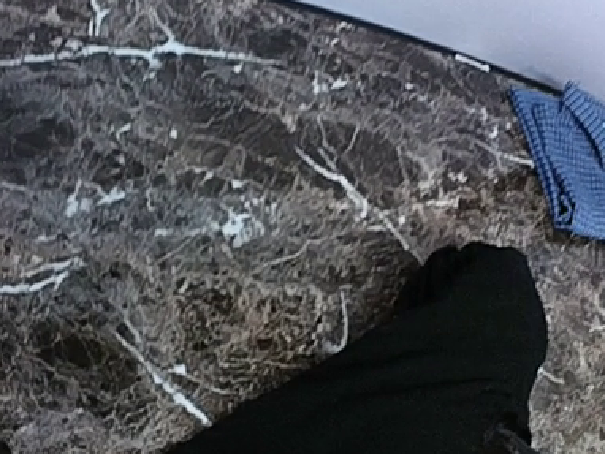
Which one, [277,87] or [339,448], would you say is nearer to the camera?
[339,448]

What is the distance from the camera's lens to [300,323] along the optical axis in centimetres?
38.6

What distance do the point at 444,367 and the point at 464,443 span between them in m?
0.06

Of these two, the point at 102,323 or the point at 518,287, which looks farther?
the point at 518,287

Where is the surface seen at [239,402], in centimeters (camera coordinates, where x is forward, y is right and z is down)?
(34.2, -3.9, 11.5)

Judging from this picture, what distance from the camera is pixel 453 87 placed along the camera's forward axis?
599 mm

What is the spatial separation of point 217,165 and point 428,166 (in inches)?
8.72

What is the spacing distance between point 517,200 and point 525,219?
2.3 centimetres

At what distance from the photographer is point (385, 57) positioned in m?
0.56

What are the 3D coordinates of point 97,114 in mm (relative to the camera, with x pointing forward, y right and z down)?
(366, -147, -80)

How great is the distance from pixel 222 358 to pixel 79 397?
0.10 meters

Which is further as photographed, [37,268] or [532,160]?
[532,160]

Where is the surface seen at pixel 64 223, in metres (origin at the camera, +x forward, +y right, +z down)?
(0.326, -0.152, -0.001)

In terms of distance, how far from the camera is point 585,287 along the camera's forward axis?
58.9 centimetres

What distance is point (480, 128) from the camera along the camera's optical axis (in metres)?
0.59

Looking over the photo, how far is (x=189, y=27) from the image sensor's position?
43.9 cm

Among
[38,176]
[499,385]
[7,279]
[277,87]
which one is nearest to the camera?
[7,279]

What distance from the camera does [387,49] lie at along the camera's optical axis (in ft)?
1.85

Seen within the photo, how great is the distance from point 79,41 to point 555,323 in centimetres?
53.0

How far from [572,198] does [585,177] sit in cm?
7.3

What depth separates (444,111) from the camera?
0.57m

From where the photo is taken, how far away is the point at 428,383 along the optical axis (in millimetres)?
363

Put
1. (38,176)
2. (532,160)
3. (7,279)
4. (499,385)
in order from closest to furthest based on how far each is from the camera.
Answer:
(7,279), (38,176), (499,385), (532,160)
